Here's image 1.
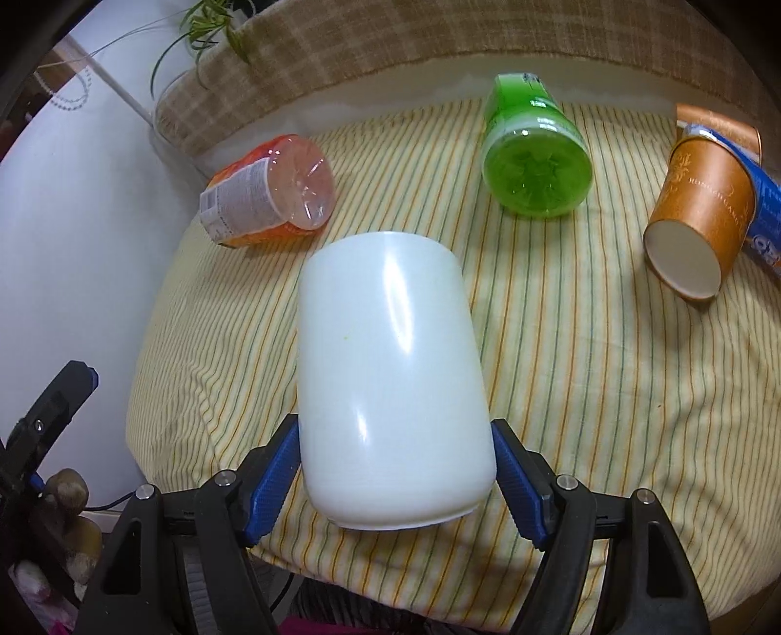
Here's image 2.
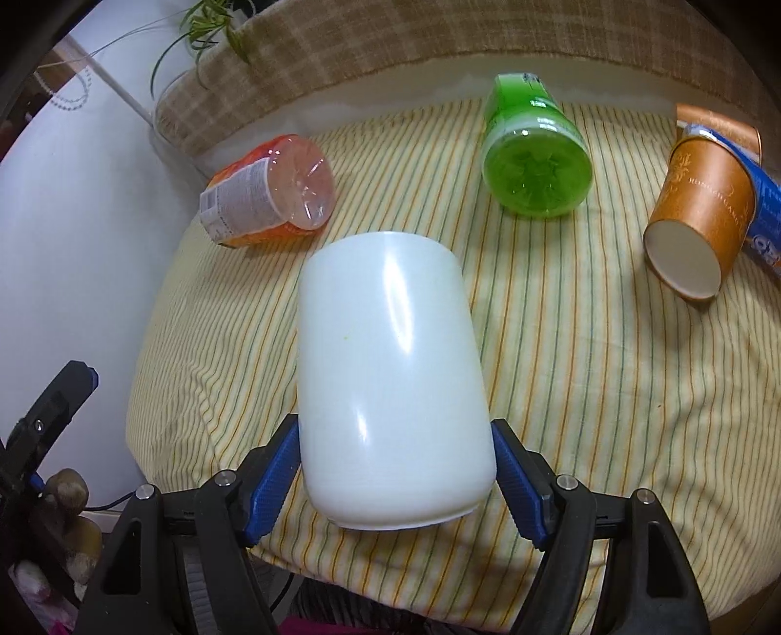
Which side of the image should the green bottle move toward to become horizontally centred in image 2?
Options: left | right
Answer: left
